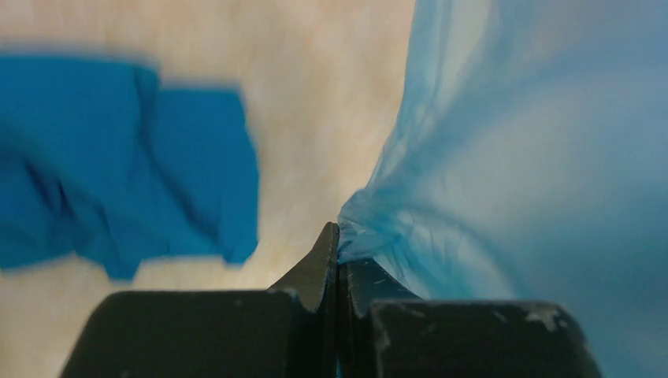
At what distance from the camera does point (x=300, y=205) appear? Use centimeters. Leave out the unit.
39.1
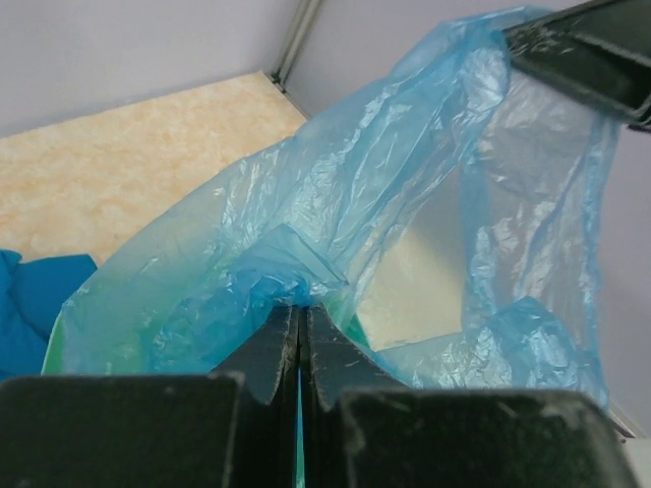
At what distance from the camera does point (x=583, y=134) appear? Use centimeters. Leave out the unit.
23.6
